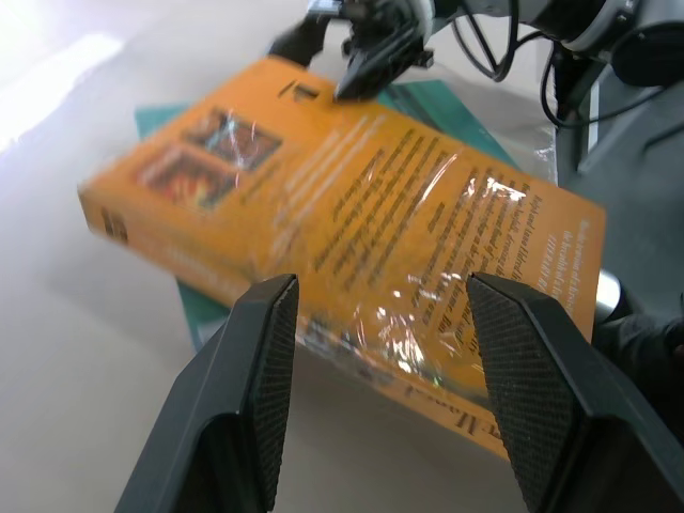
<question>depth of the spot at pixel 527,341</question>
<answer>73 mm</answer>
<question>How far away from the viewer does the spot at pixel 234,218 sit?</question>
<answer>200 mm</answer>
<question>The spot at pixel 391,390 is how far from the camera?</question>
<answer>172 mm</answer>
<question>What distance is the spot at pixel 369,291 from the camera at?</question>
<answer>191 mm</answer>
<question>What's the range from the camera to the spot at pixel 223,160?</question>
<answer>220 mm</answer>
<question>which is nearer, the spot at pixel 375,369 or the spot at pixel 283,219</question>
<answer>the spot at pixel 375,369</answer>
